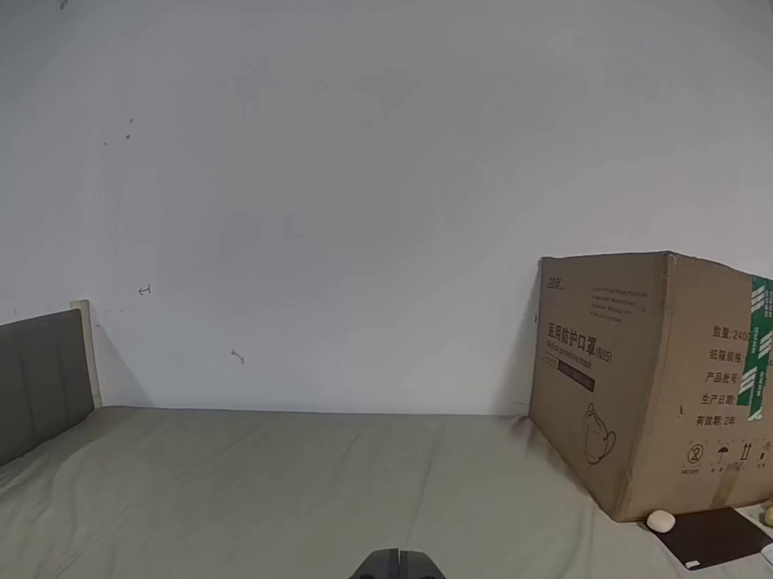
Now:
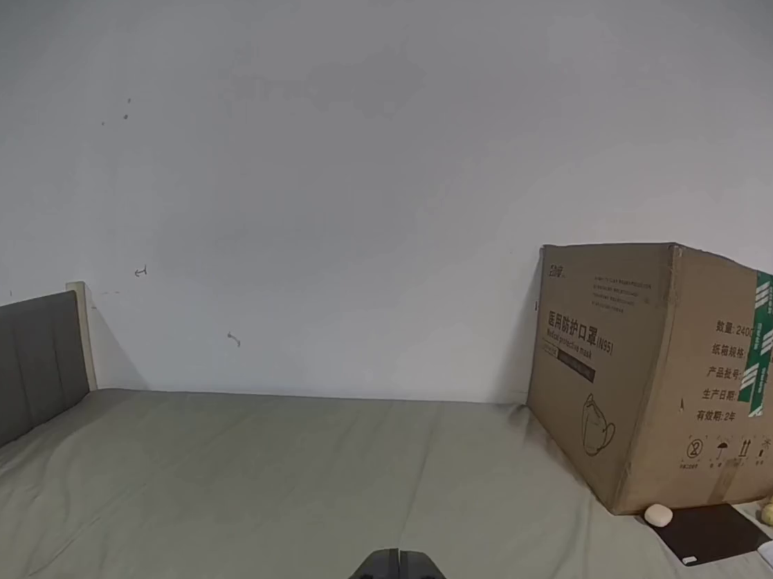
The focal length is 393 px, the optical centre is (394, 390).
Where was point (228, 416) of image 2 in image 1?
[232, 433]
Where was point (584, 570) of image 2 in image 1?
[587, 577]
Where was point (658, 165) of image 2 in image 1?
[653, 174]
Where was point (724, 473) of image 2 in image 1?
[726, 477]
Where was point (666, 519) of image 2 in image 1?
[668, 524]
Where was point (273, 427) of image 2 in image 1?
[277, 443]
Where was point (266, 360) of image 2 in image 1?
[269, 376]
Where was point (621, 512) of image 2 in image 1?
[623, 519]
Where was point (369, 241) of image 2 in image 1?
[369, 257]
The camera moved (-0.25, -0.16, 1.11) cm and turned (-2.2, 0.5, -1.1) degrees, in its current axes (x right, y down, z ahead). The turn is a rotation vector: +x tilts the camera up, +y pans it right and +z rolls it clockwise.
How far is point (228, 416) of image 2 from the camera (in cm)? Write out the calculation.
In image 1: (232, 433)
Lens distortion: too large to triangulate
Estimated depth ≈ 100.6 cm
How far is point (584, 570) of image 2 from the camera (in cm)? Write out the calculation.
In image 1: (587, 577)
Lens distortion: too large to triangulate
Estimated depth ≈ 51.2 cm
